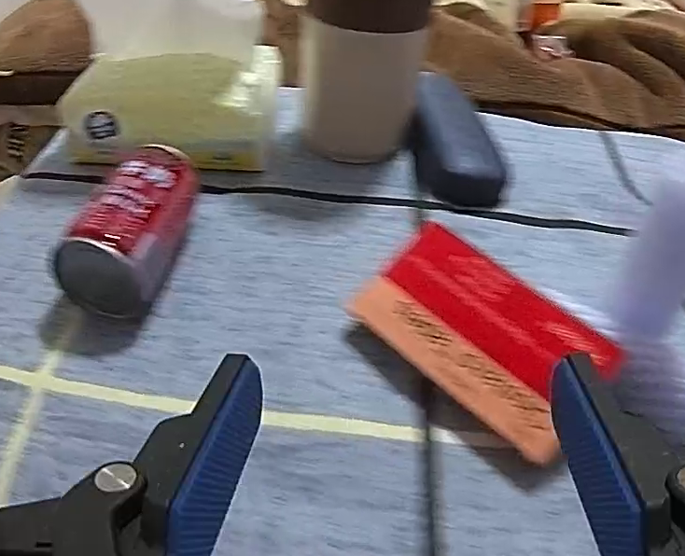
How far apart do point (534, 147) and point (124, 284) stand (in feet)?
0.994

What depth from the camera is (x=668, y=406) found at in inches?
8.44

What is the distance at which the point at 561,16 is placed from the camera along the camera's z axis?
0.758 meters

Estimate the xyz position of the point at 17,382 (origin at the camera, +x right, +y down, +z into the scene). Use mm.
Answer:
(-144, 49, 222)

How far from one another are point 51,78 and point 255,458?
1.650 feet

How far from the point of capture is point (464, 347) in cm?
23.2

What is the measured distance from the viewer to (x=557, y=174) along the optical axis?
37.6 centimetres

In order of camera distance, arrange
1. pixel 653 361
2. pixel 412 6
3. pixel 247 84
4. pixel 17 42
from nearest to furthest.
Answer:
pixel 653 361 → pixel 412 6 → pixel 247 84 → pixel 17 42

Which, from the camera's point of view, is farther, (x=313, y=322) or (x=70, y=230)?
(x=313, y=322)

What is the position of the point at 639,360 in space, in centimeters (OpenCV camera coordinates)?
(12.5, 3.8, 22.1)

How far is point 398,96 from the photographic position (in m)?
0.345

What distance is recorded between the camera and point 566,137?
1.374 ft

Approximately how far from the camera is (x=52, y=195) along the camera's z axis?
0.321 metres

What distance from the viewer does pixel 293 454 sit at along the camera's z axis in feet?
0.707

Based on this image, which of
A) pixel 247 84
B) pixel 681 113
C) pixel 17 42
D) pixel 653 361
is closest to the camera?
pixel 653 361

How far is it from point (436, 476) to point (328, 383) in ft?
0.197

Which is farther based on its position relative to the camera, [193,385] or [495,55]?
[495,55]

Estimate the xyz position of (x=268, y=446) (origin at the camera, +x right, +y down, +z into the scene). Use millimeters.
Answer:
(-30, 66, 217)

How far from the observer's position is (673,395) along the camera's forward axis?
0.703 feet

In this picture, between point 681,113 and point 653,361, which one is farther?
point 681,113

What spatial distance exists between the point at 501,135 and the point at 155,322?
286 mm

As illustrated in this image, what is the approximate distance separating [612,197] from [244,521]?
1.003 feet

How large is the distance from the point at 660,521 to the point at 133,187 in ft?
0.814
